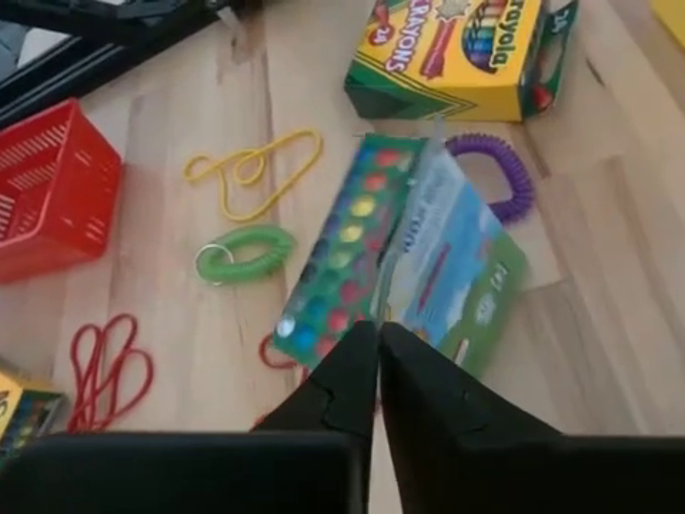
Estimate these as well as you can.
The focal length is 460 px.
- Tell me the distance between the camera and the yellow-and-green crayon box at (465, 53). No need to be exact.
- 23 cm
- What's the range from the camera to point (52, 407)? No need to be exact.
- 29 cm
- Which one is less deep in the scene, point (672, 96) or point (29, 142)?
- Point (672, 96)
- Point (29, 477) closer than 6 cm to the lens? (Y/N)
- Y
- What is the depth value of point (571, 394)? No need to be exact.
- 18 cm
